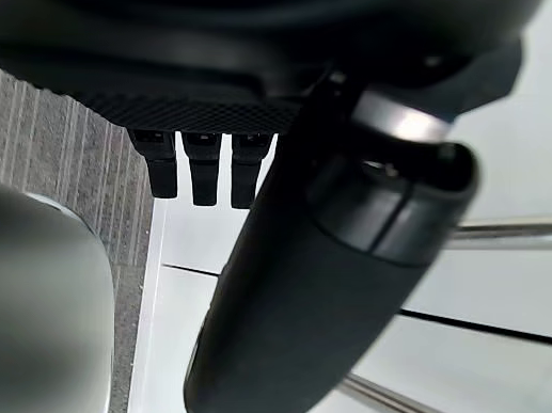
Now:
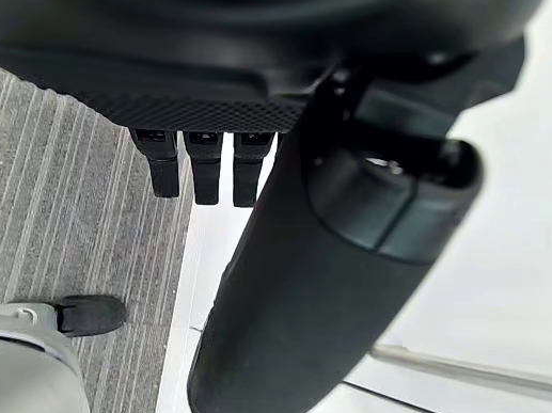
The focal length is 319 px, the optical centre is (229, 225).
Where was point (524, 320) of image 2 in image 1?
hidden
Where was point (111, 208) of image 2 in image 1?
[71, 146]
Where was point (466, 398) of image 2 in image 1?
hidden
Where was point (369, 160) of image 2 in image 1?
on the gripper
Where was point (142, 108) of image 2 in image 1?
on the gripper
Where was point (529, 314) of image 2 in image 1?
hidden
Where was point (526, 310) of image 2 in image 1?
hidden
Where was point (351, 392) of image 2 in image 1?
hidden
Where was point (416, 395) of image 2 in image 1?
hidden
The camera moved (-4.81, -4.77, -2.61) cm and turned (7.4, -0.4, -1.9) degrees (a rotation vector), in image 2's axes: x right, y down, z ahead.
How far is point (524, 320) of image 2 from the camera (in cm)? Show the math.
Same point in image 1: hidden, so can't triangulate
Depth ≈ 16.2 cm
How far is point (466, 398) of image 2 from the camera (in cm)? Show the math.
Same point in image 1: hidden, so can't triangulate
Depth ≈ 17.6 cm
